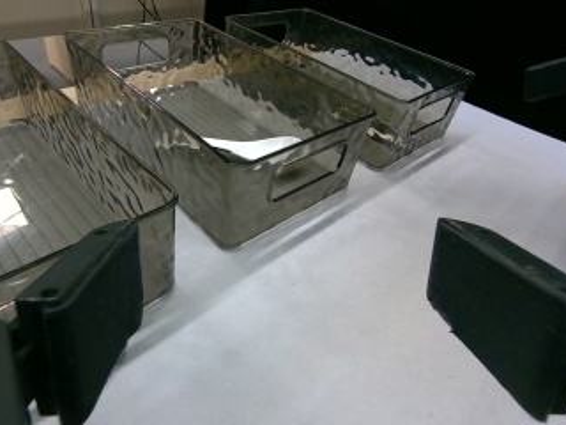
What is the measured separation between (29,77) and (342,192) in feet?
0.932

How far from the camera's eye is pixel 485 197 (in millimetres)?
395

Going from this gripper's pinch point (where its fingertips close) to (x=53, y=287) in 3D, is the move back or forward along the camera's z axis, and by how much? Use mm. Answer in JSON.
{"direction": "back", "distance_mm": 49}

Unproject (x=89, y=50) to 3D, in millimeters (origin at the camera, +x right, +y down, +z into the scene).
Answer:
(-194, -163, 371)

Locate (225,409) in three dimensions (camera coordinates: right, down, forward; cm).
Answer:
(-3.0, 10.2, 19.7)

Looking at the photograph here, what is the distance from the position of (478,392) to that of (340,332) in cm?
8.4

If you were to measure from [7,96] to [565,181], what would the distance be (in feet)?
1.908

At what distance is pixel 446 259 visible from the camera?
8.1 centimetres

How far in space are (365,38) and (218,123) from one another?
0.793ft

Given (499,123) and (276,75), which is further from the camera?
(499,123)

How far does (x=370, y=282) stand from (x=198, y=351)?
0.132 m

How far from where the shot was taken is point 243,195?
0.250 meters

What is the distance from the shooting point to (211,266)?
10.51 inches

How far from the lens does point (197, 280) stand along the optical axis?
255 millimetres

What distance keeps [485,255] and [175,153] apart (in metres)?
0.237

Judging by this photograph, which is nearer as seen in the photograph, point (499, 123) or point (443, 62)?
point (443, 62)

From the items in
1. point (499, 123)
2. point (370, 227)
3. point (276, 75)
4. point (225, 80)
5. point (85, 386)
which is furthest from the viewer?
point (499, 123)

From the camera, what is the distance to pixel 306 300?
0.260 metres

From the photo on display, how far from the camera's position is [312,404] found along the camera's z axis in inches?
8.17

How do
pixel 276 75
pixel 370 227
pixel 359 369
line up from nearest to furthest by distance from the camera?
pixel 359 369, pixel 370 227, pixel 276 75

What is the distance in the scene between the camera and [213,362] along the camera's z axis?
8.44 inches

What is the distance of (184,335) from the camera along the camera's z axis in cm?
22.3

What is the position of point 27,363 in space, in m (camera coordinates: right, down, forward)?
(-0.043, 0.025, 0.061)

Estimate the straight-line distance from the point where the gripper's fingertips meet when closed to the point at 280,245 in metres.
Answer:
0.182

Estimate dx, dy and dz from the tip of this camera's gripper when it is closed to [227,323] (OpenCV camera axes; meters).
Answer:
(-0.036, 0.061, 0.122)

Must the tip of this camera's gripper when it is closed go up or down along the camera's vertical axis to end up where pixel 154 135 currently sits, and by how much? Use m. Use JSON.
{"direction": "up", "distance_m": 0.067}

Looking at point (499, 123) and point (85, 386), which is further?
point (499, 123)
